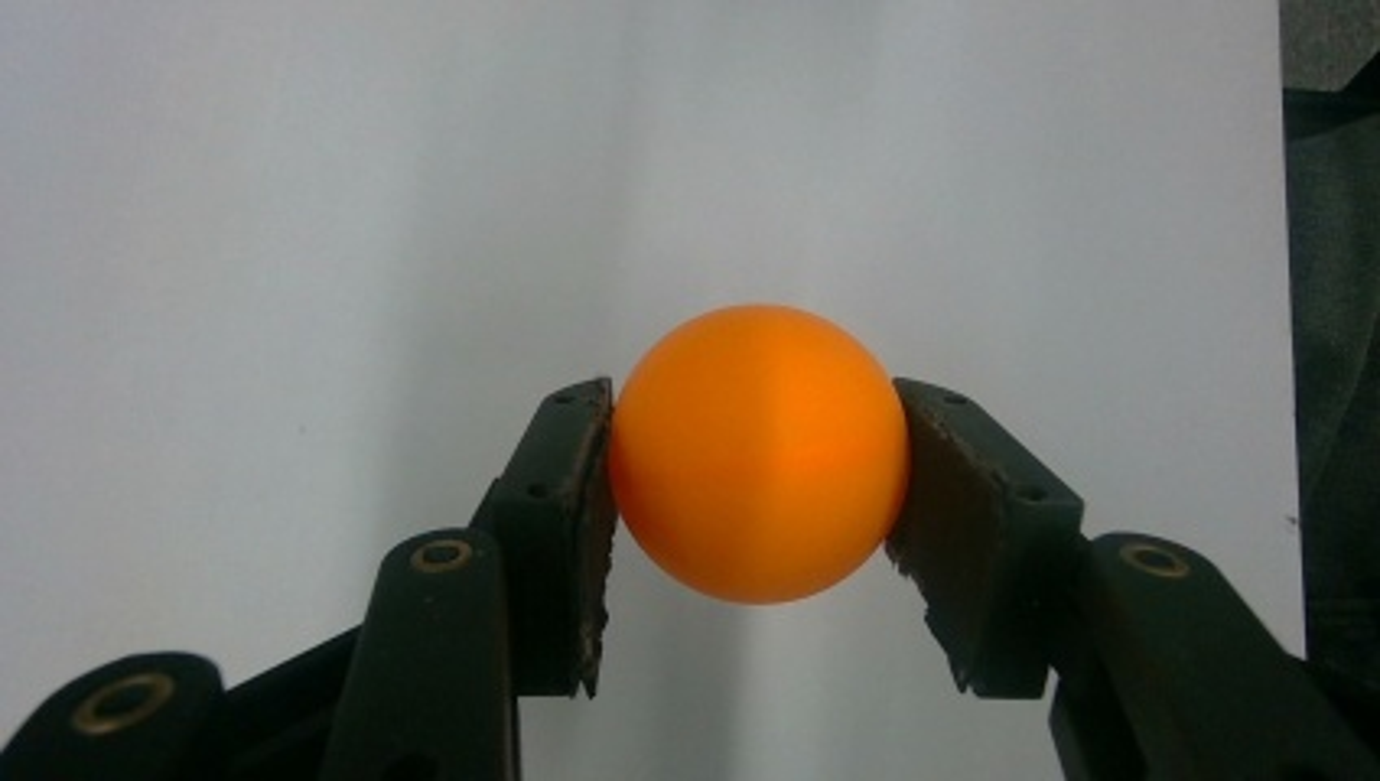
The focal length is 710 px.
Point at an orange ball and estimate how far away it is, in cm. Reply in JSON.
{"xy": [759, 450], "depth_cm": 7.3}
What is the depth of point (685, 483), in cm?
7.5
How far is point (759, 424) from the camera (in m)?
0.074
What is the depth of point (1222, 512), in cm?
17.0
